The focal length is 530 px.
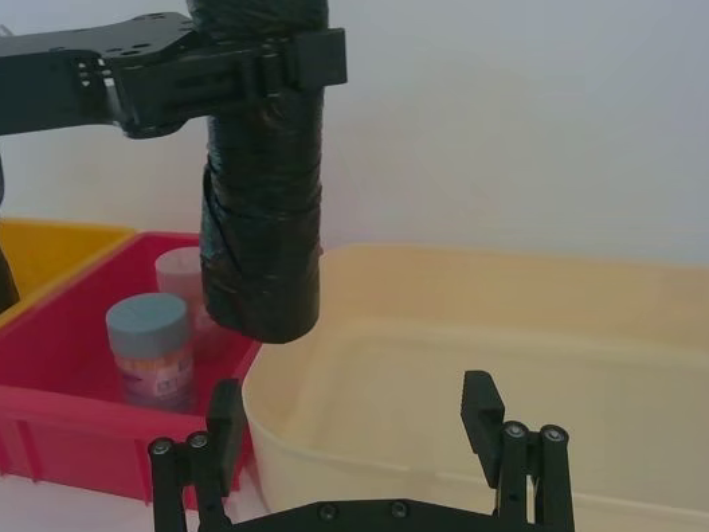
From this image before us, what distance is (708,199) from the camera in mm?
437

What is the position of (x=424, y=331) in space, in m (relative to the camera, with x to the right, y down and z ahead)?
(0.060, 0.056, 0.456)

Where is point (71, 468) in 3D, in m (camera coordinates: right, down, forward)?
(-0.163, 0.117, 0.294)

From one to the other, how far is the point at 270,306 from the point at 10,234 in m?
0.39

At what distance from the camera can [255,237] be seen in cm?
23.7

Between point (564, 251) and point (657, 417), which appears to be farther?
point (564, 251)

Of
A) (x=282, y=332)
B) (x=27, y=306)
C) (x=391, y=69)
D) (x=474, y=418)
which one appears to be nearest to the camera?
(x=474, y=418)

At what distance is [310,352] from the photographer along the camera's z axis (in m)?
0.40

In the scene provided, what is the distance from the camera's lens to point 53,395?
27.0cm

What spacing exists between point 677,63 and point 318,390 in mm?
358

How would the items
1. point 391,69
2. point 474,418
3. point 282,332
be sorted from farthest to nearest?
point 391,69 → point 282,332 → point 474,418

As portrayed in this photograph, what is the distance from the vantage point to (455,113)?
0.44 metres

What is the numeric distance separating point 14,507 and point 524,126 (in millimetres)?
445

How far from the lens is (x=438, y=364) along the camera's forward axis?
42.2 cm

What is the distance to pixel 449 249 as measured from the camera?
17.50 inches

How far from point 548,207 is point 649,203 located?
3.10 inches

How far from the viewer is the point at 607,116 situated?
0.42 meters

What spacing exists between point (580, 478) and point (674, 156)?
266mm

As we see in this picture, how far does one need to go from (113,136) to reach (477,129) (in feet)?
1.11

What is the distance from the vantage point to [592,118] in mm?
427

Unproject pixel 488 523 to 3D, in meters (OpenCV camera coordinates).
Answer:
(0.028, 0.054, 0.111)

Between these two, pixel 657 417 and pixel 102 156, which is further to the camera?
pixel 102 156

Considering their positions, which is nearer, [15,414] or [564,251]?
[15,414]
